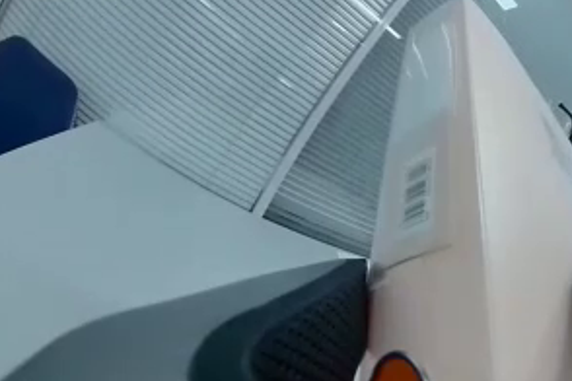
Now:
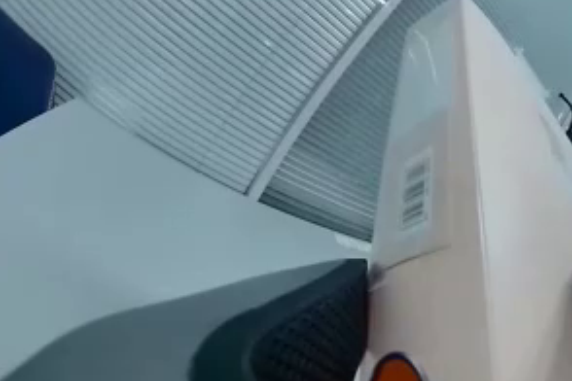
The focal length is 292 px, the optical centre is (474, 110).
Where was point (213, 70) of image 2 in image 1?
[218, 95]
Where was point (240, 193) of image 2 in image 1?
[246, 210]
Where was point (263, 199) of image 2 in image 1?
[267, 215]
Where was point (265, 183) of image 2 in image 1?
[269, 200]
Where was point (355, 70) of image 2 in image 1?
[350, 92]
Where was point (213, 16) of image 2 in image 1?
[217, 46]
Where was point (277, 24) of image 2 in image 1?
[275, 51]
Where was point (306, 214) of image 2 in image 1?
[310, 232]
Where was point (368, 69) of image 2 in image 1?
[363, 89]
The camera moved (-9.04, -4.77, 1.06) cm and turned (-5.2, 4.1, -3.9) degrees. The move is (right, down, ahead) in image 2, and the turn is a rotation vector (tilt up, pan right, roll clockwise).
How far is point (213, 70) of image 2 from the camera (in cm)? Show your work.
In image 1: (218, 95)
Lens distortion: too large to triangulate
Estimated depth ≈ 59.1 cm
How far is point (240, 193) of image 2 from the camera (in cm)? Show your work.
In image 1: (246, 210)
Lens distortion: too large to triangulate
Estimated depth ≈ 67.9 cm
